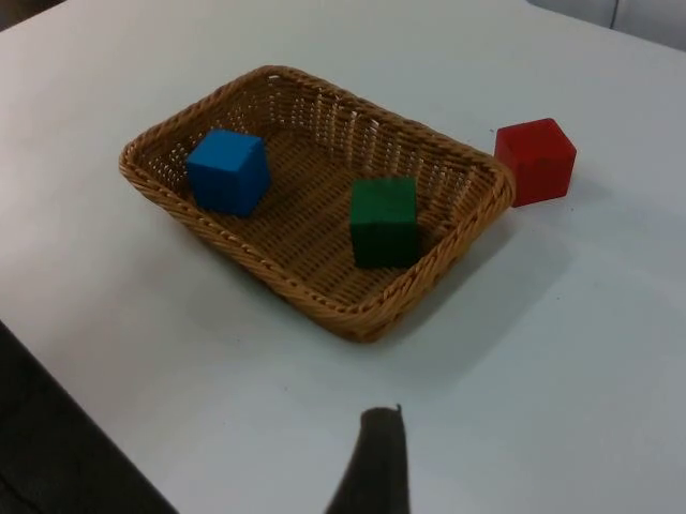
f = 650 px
**Question:** the green cube how wide
Measure in centimetres.
**Answer:** 4.7 centimeters.

**Question:** Say the depth of the green cube. Measure in centimetres.
**Answer:** 46.9 centimeters.

**Question:** Give the true size of the green cube along its longest axis. Measure in centimetres.
**Answer:** 7.0 centimeters.

